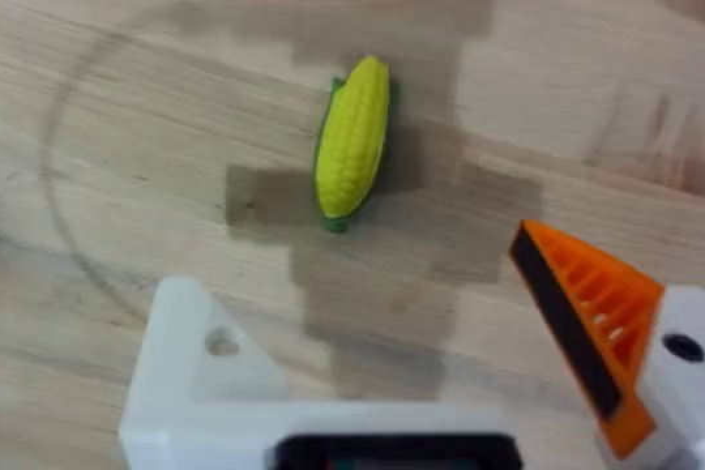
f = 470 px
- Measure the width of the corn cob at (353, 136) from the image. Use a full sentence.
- The breadth of the corn cob at (353, 136) is about 3.4 centimetres.
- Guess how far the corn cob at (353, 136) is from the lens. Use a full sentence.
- Relative to the camera, the corn cob at (353, 136) sits at a depth of 23.7 centimetres.
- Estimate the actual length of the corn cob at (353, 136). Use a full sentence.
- At its longest, the corn cob at (353, 136) measures roughly 9.5 centimetres.
